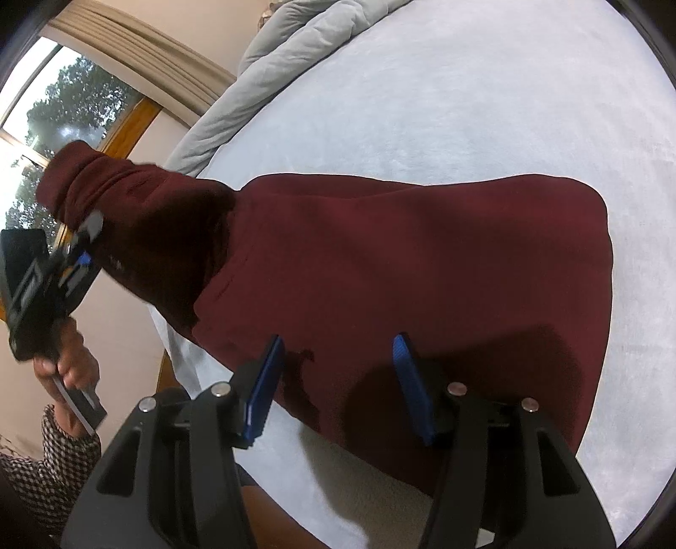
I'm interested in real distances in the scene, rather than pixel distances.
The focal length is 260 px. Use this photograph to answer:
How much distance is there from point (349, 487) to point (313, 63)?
809mm

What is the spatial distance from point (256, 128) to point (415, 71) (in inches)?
15.63

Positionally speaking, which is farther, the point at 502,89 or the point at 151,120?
the point at 151,120

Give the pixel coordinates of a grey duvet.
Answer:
(296,55)

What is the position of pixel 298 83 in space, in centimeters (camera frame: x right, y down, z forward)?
(-10.5, -48.2, 50.3)

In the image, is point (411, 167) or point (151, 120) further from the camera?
point (151, 120)

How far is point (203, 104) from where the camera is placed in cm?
95.6

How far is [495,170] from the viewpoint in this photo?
15.1 centimetres

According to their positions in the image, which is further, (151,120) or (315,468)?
(151,120)

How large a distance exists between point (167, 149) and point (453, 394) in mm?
1444

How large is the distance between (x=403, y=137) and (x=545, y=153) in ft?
0.44

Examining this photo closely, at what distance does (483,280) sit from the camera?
120 millimetres

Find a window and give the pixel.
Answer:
(51, 114)

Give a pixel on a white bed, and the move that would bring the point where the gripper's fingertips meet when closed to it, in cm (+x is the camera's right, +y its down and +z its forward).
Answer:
(465, 106), offset (11.9, -20.1, 5.8)

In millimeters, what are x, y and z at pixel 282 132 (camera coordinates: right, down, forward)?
(-103, -256, 398)

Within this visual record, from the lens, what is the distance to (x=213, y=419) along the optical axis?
2.37 inches

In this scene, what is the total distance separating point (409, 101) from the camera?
9.30 inches

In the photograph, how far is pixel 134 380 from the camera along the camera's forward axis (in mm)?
914

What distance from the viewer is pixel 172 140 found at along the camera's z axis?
38.08 inches

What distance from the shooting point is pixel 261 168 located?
0.38 m
